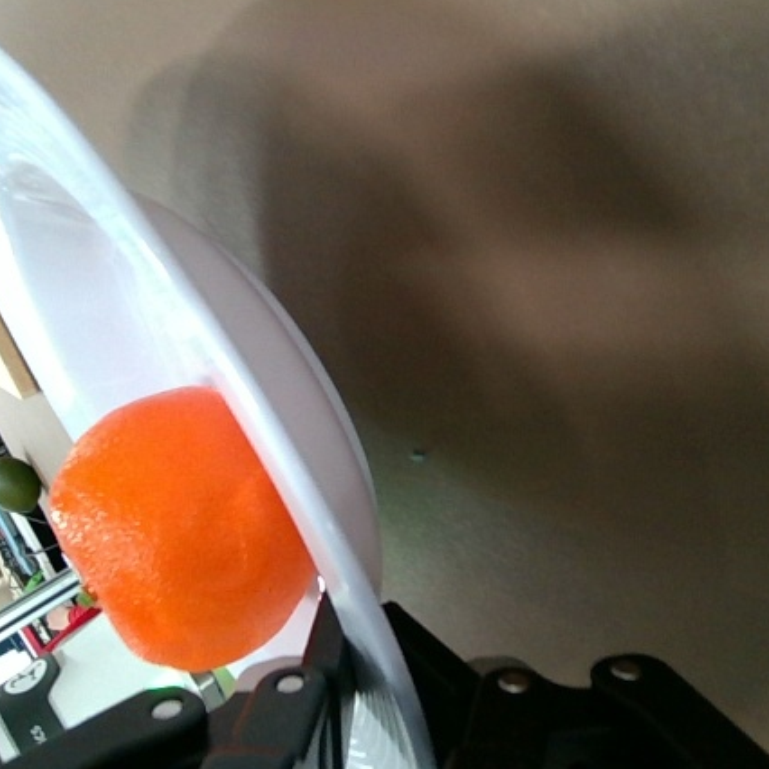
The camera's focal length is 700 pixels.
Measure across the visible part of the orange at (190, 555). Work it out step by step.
Physical size ≈ 6.7 cm
Edges: (109, 413), (247, 654)
Size in pixels = √((247 - 109)² + (654 - 413)²) = 278 px
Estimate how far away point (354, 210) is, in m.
0.169
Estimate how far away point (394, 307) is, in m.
0.174
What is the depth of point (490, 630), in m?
0.207
